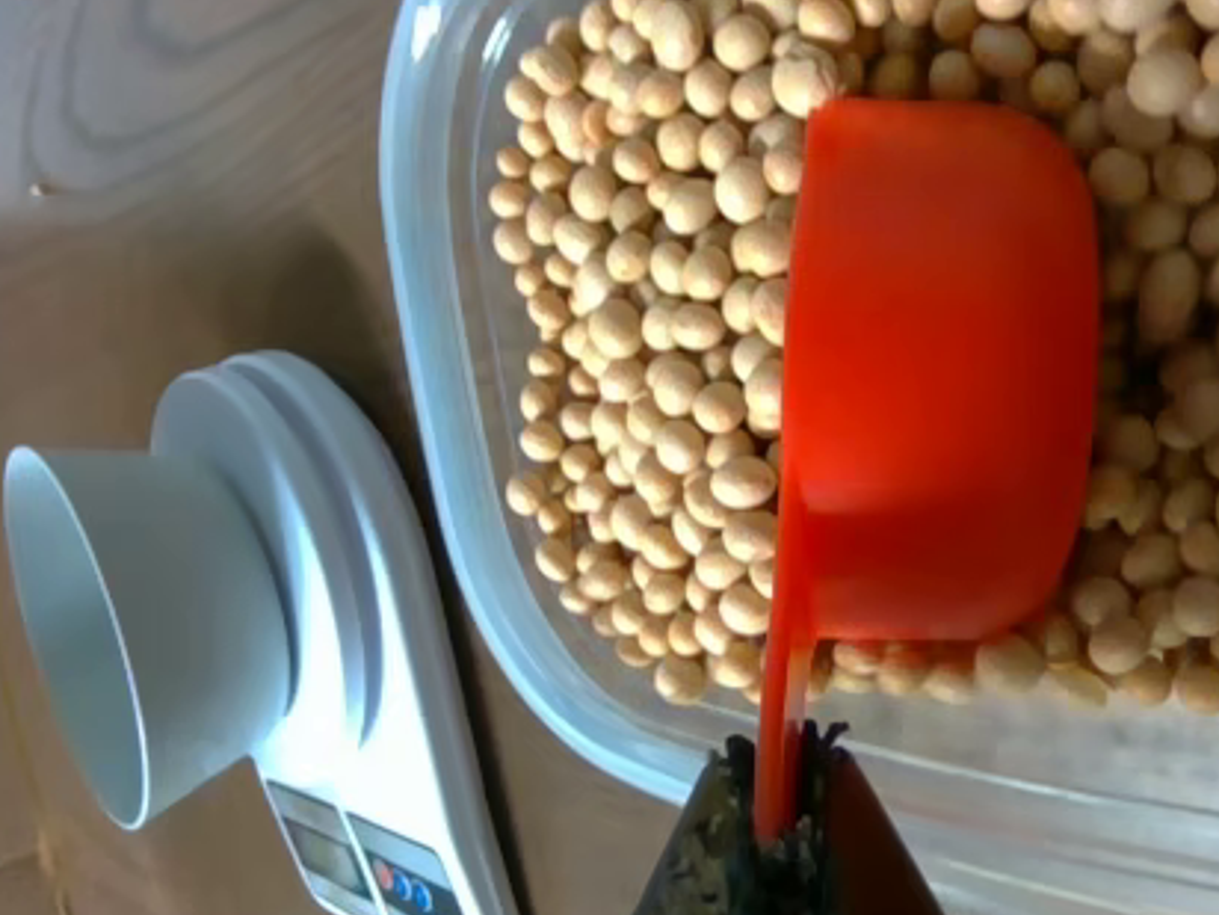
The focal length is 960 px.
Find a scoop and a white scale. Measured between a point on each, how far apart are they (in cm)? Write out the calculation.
Scoop: at (942, 288), depth ≈ 9.0 cm
White scale: at (368, 759), depth ≈ 31.1 cm
Offset across the image ≈ 17.8 cm
Depth offset = 31.1 - 9.0 = 22.1 cm
Total distance = √(offset across the image² + depth offset²) = √(17.8² + 22.1²) = 28.4 cm
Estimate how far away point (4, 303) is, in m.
0.602
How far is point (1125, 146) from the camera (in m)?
0.095
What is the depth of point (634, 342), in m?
0.131
